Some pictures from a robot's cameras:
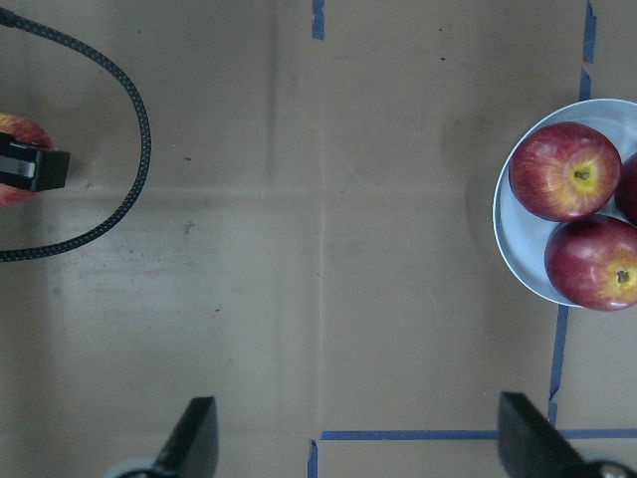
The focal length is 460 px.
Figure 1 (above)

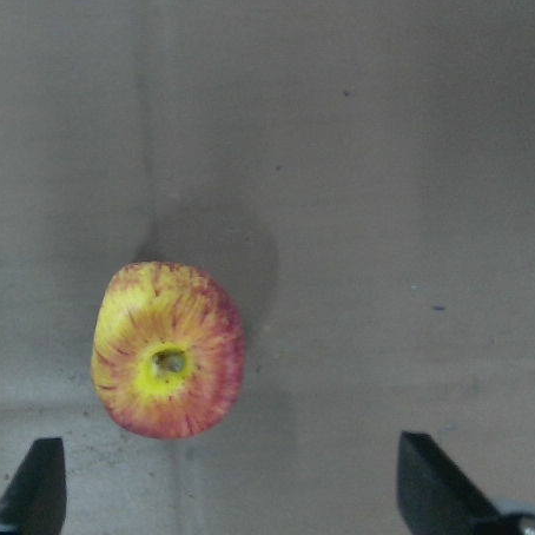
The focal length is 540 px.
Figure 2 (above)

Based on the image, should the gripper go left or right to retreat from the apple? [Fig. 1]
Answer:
Left
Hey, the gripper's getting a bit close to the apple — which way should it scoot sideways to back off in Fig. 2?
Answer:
Right
